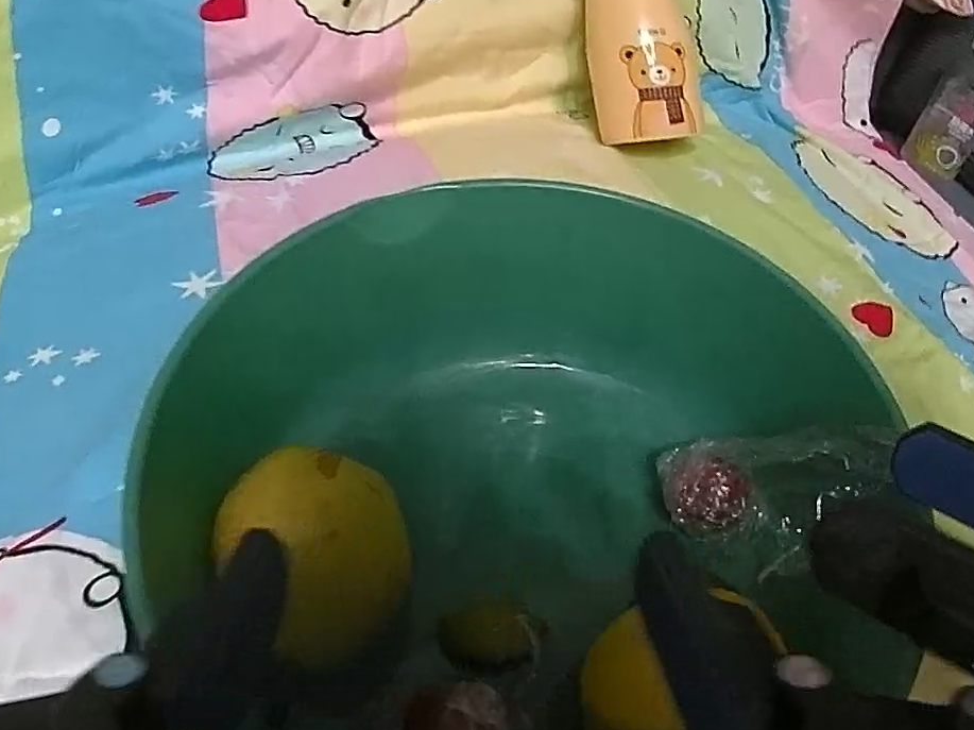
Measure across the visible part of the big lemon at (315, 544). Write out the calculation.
Real span ≈ 5.6 cm
Edges: (257, 462), (378, 633)
Span in the image = √((378 − 257)² + (633 − 462)²) = 209 px
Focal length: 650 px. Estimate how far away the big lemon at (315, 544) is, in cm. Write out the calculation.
Depth = focal length × real span ÷ span in the image = 650 × 5.6 ÷ 209 = 17.4 cm
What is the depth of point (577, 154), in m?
0.378
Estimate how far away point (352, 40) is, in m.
0.338
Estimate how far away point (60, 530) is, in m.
0.197
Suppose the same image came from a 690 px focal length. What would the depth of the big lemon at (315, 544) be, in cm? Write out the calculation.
Depth = focal length × real span ÷ span in the image = 690 × 5.6 ÷ 209 = 18.5 cm
